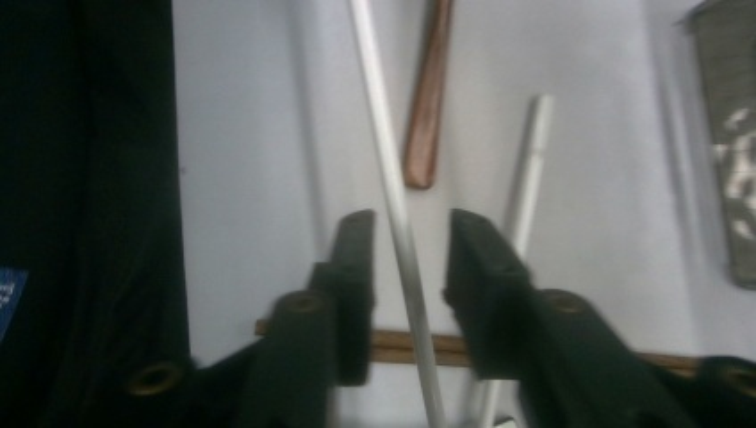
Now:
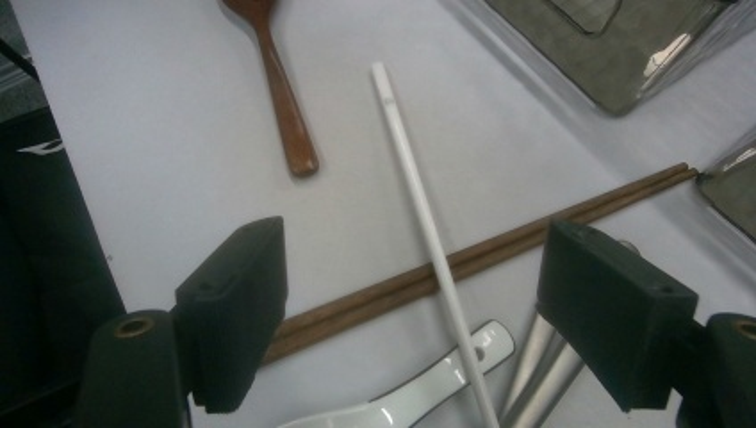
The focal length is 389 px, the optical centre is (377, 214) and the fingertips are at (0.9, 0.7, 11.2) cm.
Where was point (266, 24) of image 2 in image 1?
out of view
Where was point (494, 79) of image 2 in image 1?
[650, 178]
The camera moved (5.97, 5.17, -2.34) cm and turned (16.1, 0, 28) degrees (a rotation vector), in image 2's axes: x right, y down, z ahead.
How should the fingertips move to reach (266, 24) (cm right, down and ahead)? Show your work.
In image 1: out of view, so can't triangulate
Estimated depth ≈ 23.9 cm
Right of the camera = (x − centre x) × depth ÷ focal length = (266 − 377) × 23.9 ÷ 389 = -6.8 cm
Down from the camera = (y − centre y) × depth ÷ focal length = (24 − 214) × 23.9 ÷ 389 = -11.7 cm
From the fingertips = (right, down, depth) − fingertips = (-6.8, -11.7, 23.9) − (0.9, 0.7, 11.2) = (-7.7, -12.4, 12.7) cm
Between the fingers? no
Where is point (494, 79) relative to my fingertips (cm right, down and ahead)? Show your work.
In image 1: (650, 178)
Lens distortion: small
Corrected for the turn = (650, 178) rotated by (-16.1, 0, -28) degrees = (620, 162)
Parallax in x = 620 − 494 = 126 px
Pixels from centre = 620 − 377 = 243 px
Depth = (focal length × move right − pixels from centre × move ahead) ÷ parallax = (389 × 5.97 − 243 × (-2.34)) ÷ 126 = (2322.33 − (-568.62)) ÷ 126 = 2890.95 ÷ 126 = 22.9 cm
Right of the camera = (x − centre x) × depth ÷ focal length = (494 − 377) × 22.9 ÷ 389 = 6.9 cm
Down from the camera = (y − centre y) × depth ÷ focal length = (79 − 214) × 22.9 ÷ 389 = -7.9 cm
From the fingertips = (right, down, depth) − fingertips = (6.9, -7.9, 22.9) − (0.9, 0.7, 11.2) = (6.0, -8.6, 11.7) cm
Between the fingers? no
